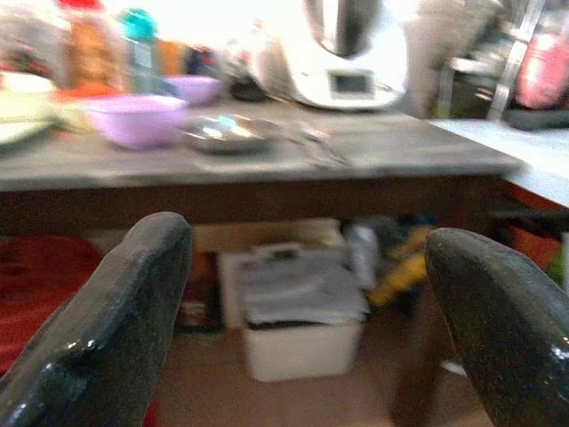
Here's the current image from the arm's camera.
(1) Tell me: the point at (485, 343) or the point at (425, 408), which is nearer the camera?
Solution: the point at (485, 343)
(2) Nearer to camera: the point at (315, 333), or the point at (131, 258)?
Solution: the point at (131, 258)
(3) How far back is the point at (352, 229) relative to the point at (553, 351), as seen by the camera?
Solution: 1108 millimetres
